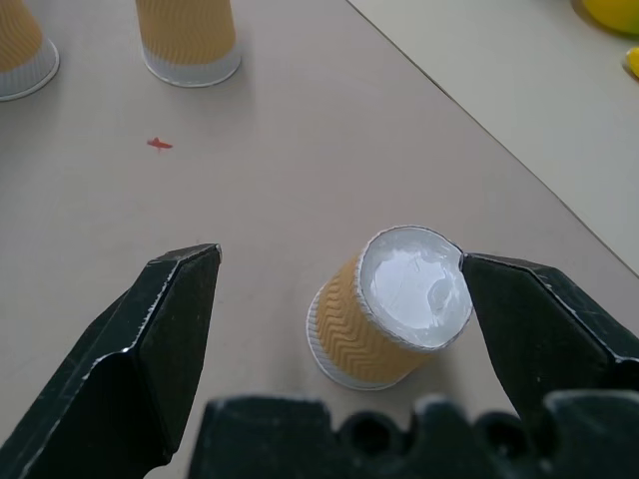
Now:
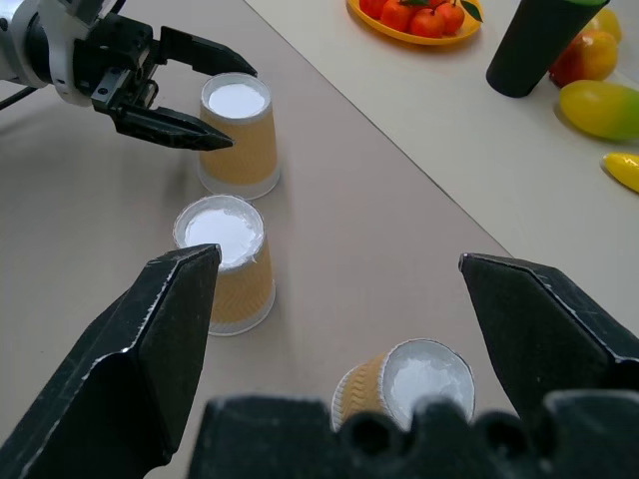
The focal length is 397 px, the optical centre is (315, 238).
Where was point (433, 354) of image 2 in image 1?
[425, 245]
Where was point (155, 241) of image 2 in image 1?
[90, 132]
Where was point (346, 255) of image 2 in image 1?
[324, 154]
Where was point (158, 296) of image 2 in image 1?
on the gripper
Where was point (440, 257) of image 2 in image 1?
[434, 159]
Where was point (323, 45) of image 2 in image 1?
out of view
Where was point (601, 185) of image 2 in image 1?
[621, 86]
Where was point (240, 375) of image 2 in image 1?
hidden
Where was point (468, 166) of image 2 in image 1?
[470, 60]
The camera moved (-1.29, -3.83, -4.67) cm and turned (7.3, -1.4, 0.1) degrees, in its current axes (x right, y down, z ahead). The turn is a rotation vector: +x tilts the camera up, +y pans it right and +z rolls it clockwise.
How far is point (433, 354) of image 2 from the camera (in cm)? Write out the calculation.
Same point in image 1: (425, 245)
Lens distortion: small
Without the rotation = (425, 245) rotated by (-7.3, 1.4, -0.1) degrees = (437, 296)
Parallax in y = 296 - 354 = -58 px
Pixels from centre = 296 - 238 = 58 px
Depth = (focal length * move down - pixels from centre * move ahead) / parallax = (397 * (-3.83) - 58 * (-4.67)) / (-58) = (-1520.51 - (-270.86)) / (-58) = -1249.65 / (-58) = 21.5 cm
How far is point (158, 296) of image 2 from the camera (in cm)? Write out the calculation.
Same point in image 1: it moves with the camera, so can't triangulate
Depth by eye ≈ 6.6 cm
